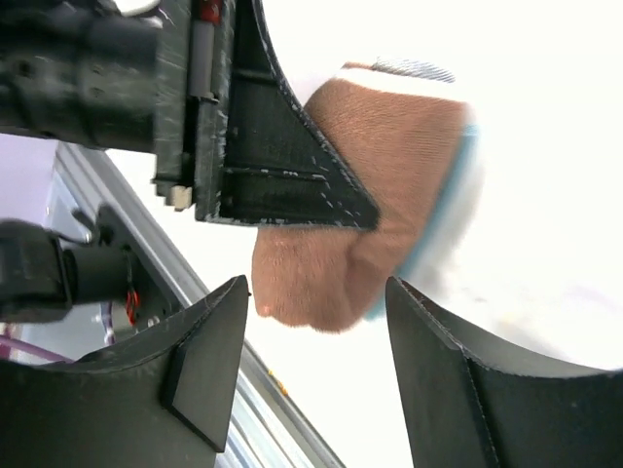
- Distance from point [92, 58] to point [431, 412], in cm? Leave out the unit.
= 16.1
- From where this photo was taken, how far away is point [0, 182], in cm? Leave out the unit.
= 56.3
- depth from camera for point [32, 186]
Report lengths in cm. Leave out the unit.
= 59.4
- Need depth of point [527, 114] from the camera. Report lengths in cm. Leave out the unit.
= 18.0
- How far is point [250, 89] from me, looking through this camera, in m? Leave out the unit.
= 0.151
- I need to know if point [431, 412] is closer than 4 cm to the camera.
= Nope.
